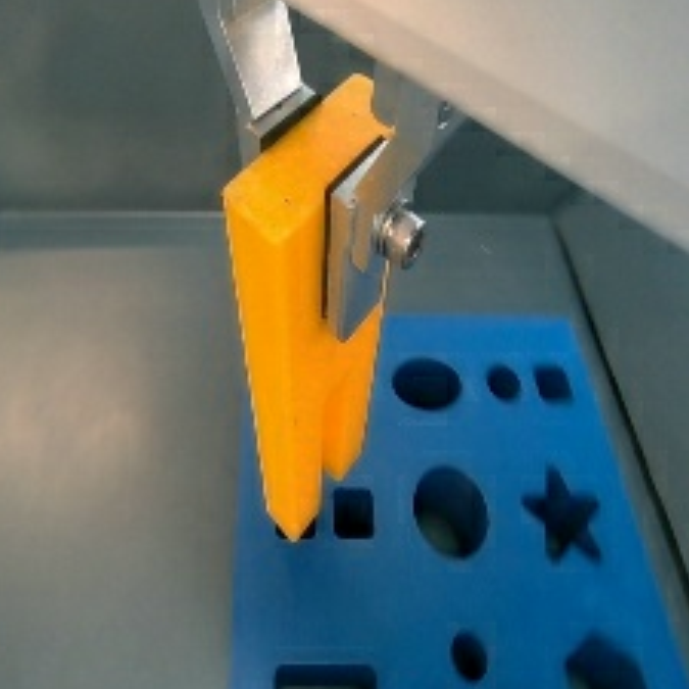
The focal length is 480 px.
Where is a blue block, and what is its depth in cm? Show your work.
Location: (479, 589)
Endpoints: (237, 543), (641, 543)
Size in pixels = 641 - 237 = 404 px
Actual size: about 22.7 cm
Distance from the camera = focal length * actual size / size in pixels = 480 * 22.7 / 404 = 27.0 cm
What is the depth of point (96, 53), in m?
0.37
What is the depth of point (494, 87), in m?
0.07
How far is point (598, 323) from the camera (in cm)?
38.9
